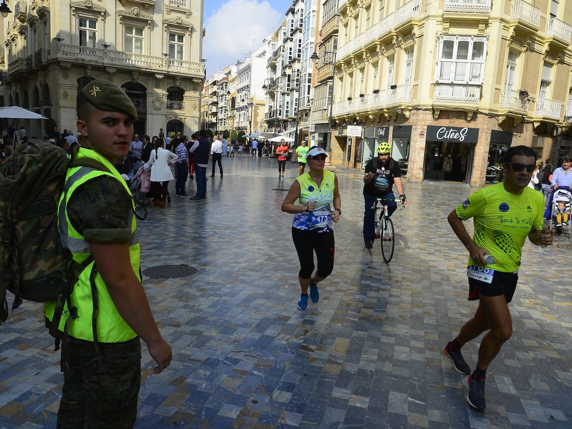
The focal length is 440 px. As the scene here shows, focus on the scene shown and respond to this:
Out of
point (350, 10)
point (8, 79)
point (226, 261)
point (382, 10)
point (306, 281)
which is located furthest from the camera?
point (8, 79)

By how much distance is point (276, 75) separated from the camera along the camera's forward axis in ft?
225

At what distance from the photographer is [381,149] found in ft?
24.1

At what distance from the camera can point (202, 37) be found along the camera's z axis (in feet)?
123

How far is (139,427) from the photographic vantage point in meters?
2.85

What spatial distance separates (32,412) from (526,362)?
4.01 metres

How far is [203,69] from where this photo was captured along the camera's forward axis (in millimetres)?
36400

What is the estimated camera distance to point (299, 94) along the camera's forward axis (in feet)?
167

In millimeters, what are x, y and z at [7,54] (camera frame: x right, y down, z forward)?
(-31299, -18004, 50081)

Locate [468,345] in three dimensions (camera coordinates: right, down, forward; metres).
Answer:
(1.81, 1.30, 4.25)

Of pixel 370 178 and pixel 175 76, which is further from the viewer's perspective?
pixel 175 76

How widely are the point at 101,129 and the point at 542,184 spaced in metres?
14.0

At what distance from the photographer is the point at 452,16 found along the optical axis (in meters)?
22.4

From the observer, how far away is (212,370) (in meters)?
3.59

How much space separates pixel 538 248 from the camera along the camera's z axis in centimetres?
887

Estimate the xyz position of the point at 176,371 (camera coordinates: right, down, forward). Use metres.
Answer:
(-0.89, 1.27, 3.56)

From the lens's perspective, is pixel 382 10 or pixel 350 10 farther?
pixel 350 10

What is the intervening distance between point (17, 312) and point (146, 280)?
59.4 inches

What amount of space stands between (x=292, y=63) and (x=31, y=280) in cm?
6049

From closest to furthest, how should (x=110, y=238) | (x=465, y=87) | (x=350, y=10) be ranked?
(x=110, y=238) → (x=465, y=87) → (x=350, y=10)

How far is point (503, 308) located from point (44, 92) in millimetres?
41055

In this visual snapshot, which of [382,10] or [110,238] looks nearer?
[110,238]

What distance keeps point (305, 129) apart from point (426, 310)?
1754 inches
